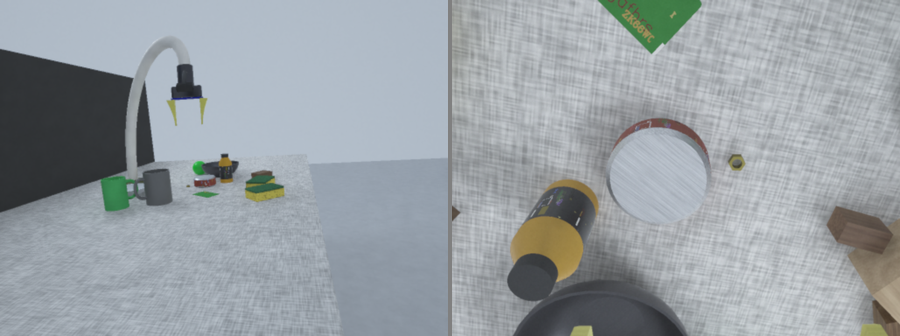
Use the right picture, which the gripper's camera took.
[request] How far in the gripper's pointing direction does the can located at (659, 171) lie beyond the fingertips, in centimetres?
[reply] Around 19.9 cm forward.
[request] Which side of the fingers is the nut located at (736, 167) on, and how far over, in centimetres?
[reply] It's 2.7 cm to the right.
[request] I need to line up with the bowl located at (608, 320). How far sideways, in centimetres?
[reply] Best guess: 9.7 cm to the left.
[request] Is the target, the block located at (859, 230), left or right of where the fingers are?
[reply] For the block located at (859, 230), it's right.
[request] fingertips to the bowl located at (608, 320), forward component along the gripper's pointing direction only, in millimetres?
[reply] Still 227 mm.
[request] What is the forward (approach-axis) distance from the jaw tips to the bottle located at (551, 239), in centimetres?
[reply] Roughly 14.5 cm.
